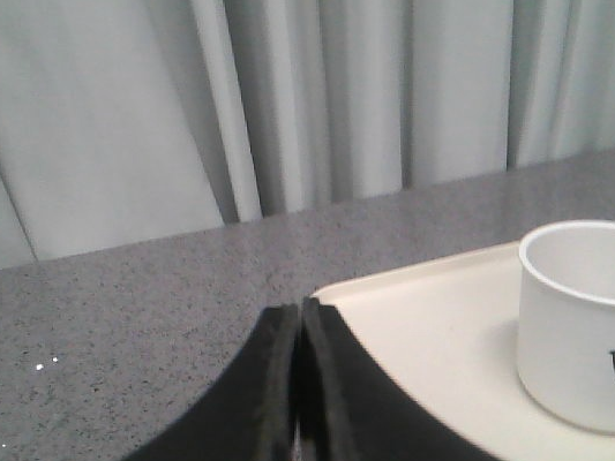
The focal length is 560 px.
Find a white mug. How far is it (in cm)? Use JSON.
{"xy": [591, 361], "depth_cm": 29.9}
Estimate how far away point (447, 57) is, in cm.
63.4
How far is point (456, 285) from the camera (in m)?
0.459
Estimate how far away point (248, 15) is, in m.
0.572
